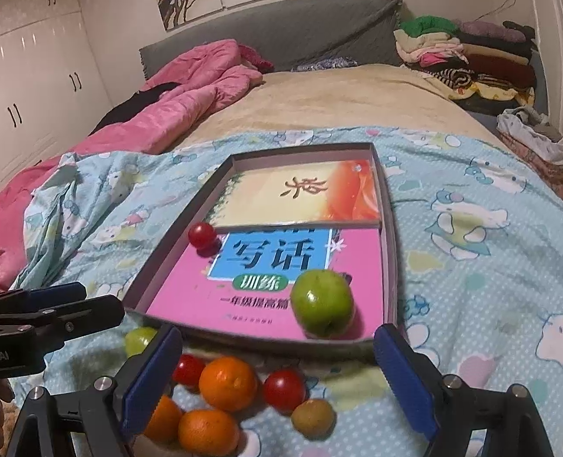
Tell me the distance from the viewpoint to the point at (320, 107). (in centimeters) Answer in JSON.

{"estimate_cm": 67}

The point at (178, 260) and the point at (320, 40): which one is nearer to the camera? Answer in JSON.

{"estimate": "point at (178, 260)"}

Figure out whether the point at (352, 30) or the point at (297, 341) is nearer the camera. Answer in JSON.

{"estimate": "point at (297, 341)"}

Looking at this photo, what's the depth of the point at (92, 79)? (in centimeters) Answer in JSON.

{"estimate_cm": 190}

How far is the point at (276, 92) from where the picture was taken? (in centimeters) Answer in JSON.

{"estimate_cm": 102}

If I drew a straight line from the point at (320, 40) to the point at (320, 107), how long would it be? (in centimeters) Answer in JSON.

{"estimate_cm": 136}

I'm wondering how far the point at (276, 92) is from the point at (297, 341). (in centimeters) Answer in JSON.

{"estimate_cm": 108}

